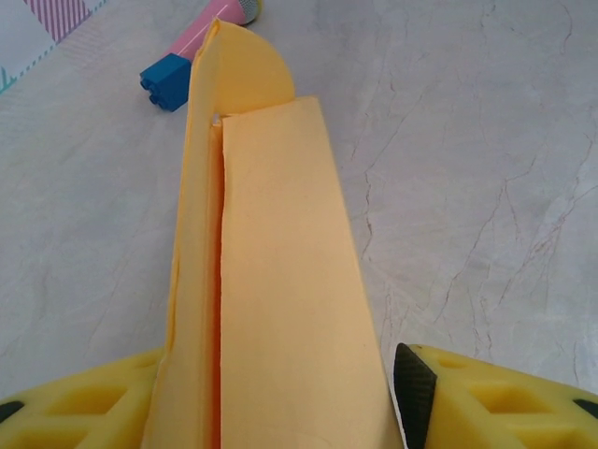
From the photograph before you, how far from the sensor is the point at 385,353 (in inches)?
7.13

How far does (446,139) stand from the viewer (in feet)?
0.837

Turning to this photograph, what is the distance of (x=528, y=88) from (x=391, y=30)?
0.471 feet

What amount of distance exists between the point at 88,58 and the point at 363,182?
0.405 m

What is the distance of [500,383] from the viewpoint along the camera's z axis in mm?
69

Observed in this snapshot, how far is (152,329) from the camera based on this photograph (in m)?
0.214

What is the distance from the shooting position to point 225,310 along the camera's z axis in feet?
0.287

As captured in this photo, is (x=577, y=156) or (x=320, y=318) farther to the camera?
(x=577, y=156)

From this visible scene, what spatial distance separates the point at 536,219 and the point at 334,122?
0.511 ft

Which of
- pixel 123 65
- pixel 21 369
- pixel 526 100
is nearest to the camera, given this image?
pixel 21 369

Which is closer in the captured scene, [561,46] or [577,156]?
[577,156]

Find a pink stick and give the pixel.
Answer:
[211,14]

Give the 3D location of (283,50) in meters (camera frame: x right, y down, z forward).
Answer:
(-0.010, -0.177, 0.369)

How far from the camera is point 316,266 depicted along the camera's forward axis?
9.5cm

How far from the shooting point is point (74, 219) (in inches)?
11.15

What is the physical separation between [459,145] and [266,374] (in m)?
0.226

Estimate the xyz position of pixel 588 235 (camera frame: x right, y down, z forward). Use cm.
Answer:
(15.8, 0.5, 19.5)

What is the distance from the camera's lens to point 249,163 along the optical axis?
121 millimetres
